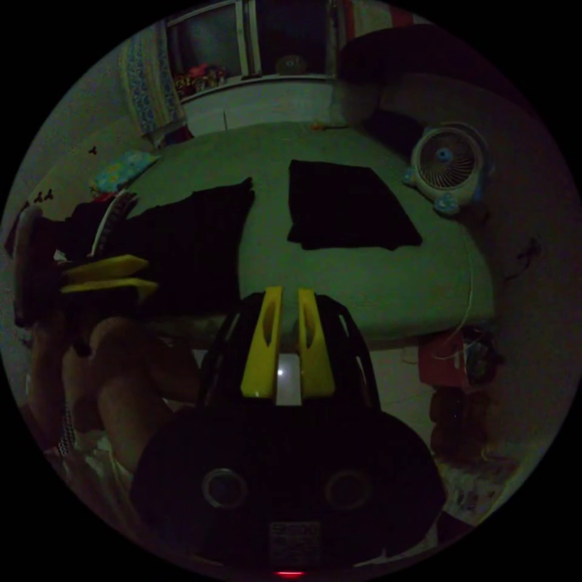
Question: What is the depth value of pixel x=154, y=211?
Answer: Approximately 48.9 centimetres.

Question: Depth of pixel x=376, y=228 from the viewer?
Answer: Approximately 36.9 centimetres.

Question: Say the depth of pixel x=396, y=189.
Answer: Approximately 45.9 centimetres.

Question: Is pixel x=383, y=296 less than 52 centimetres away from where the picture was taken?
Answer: Yes.

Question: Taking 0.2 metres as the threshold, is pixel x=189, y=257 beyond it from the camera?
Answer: Yes.

